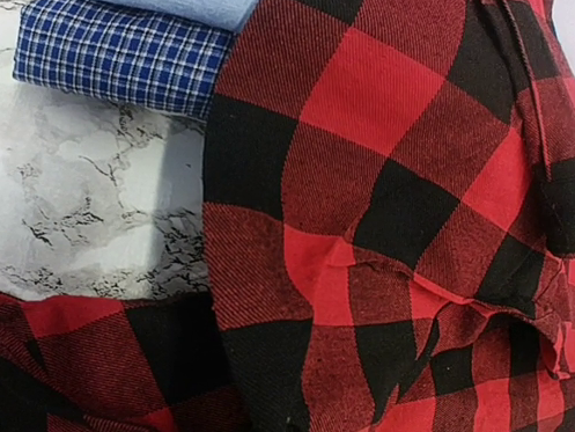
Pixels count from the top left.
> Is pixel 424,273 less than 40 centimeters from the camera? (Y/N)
Y.
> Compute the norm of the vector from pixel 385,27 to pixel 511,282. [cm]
Close to 13.7 centimeters.
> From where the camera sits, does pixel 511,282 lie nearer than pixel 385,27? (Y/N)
N.
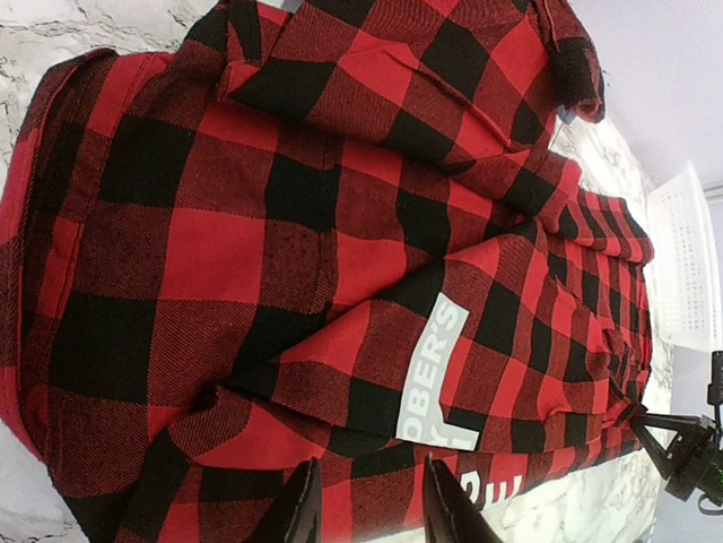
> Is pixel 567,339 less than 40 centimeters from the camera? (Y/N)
Y.
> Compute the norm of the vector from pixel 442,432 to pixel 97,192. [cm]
Close to 20.0 centimeters.
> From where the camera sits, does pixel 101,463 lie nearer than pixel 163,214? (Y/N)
Y.
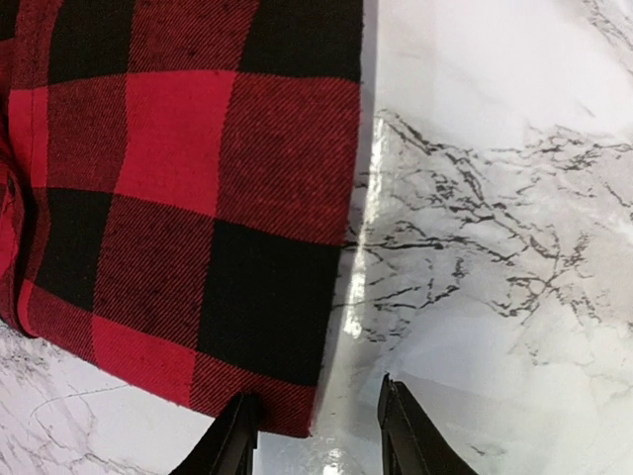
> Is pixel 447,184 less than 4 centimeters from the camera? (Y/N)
N.
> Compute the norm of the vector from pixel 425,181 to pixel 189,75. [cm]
Close to 7.5 centimeters.
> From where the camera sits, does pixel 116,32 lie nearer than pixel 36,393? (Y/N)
Y.
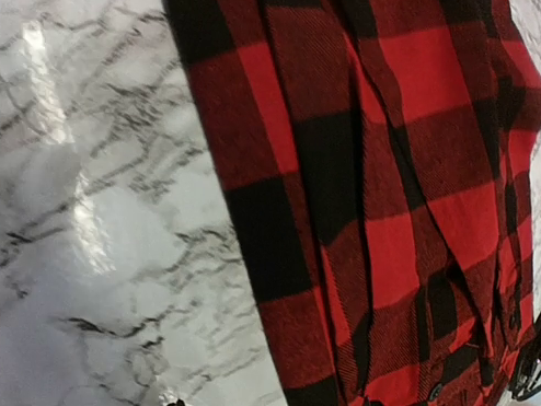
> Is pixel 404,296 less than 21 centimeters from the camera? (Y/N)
Y.
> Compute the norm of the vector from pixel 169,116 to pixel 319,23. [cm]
Close to 5.7 centimeters.
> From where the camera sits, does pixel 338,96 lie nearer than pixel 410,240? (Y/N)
Y.
